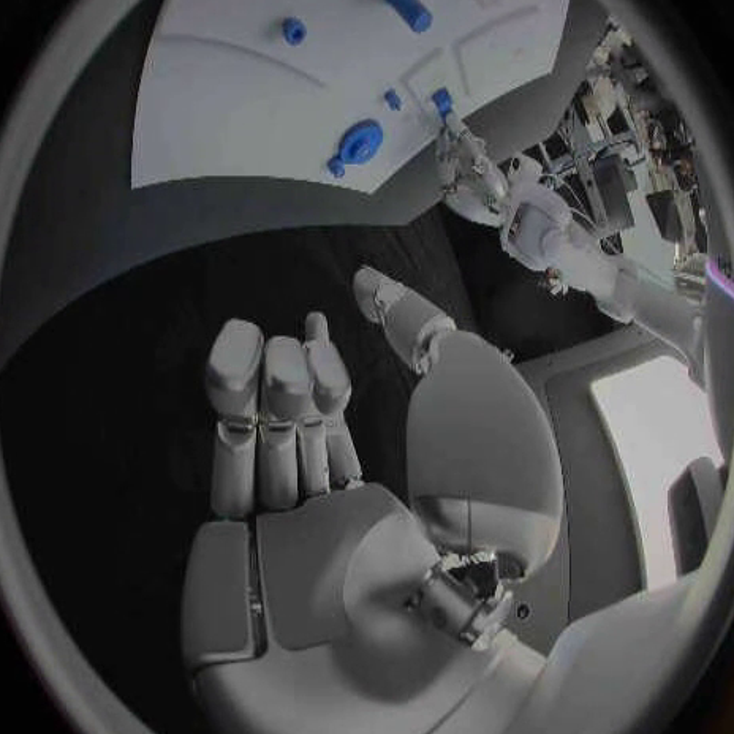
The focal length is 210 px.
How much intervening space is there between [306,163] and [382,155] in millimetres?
136

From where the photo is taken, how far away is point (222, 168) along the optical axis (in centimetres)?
14.3

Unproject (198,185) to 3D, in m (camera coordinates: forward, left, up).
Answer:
(0.144, 0.170, 0.146)

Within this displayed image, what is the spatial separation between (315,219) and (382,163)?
0.158 metres

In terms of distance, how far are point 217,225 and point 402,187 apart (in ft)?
1.369

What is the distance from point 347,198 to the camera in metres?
0.372

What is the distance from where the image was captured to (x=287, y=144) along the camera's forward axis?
169 mm

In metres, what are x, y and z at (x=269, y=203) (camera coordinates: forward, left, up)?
(0.250, 0.138, 0.187)

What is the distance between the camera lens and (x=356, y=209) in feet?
1.462

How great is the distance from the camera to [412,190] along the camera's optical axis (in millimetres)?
495

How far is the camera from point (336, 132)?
18.8 centimetres

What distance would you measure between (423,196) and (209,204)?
605 mm

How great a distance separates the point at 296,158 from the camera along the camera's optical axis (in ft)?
0.647

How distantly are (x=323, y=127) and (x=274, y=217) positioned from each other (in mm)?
158

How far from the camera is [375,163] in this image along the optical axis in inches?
11.47

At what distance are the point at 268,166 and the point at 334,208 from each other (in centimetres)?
21.7

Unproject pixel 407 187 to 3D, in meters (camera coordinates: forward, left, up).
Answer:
(0.460, -0.103, 0.362)

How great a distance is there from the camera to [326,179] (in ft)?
0.885
